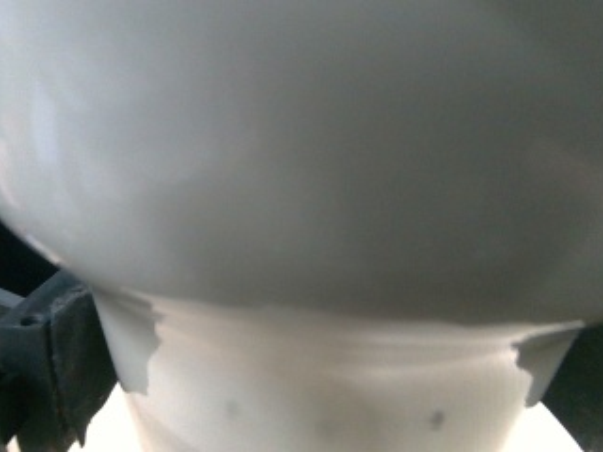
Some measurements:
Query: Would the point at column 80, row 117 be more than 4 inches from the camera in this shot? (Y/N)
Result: N
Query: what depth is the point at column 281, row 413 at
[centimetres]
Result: 6.4
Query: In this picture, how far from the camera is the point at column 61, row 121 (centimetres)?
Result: 4.4
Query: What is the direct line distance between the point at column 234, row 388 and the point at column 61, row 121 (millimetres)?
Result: 45
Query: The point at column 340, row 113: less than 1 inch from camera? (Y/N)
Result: N
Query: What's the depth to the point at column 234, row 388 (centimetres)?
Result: 6.3
